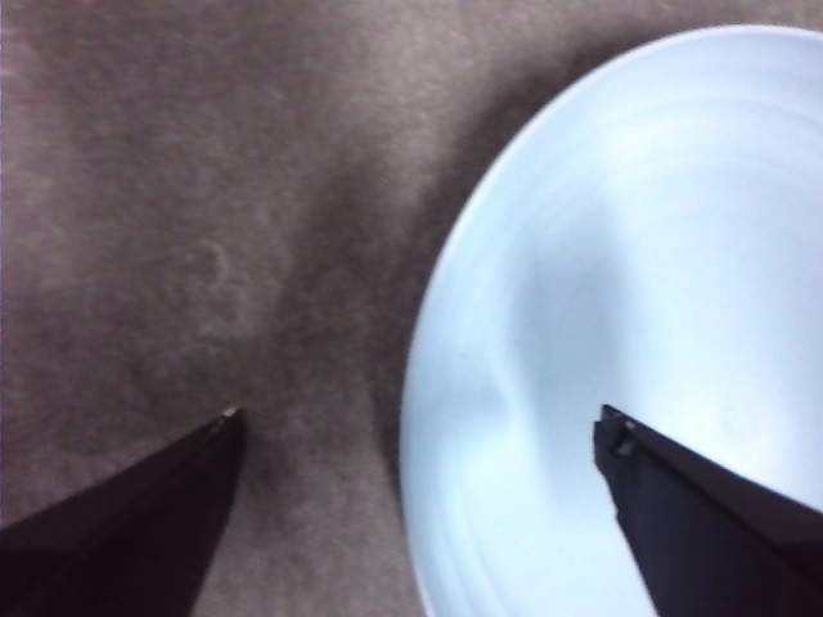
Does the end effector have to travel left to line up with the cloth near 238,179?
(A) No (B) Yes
B
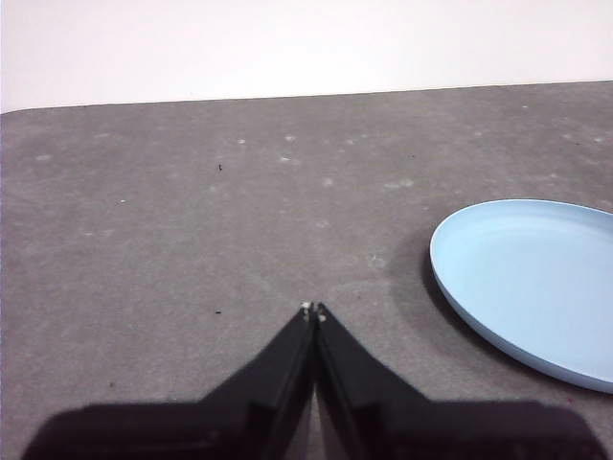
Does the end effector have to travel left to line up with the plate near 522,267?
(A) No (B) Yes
A
